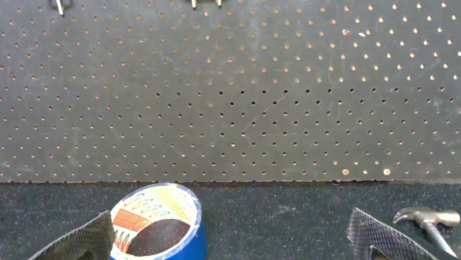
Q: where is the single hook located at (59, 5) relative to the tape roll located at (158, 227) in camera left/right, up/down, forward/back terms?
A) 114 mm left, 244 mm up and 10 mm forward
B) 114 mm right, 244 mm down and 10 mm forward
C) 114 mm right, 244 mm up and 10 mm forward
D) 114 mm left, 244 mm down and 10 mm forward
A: A)
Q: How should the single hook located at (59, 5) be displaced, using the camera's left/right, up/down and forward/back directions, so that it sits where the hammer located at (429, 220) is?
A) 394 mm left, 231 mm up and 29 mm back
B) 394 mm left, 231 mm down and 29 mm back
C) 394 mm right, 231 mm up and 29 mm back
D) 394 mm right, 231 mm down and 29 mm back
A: D)
